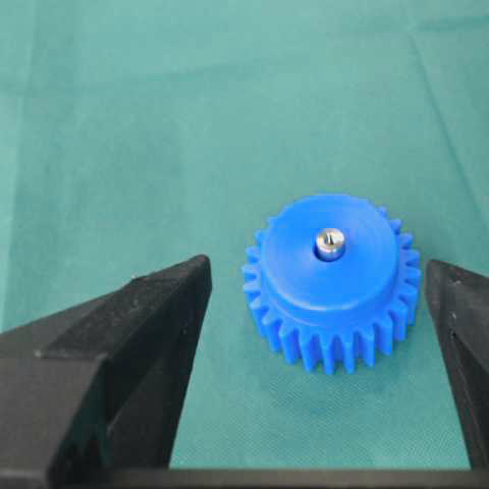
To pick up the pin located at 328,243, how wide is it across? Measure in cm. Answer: ~1.3 centimetres
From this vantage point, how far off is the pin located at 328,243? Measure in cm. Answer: ~27.7 centimetres
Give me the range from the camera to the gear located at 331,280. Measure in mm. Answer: ~273 millimetres
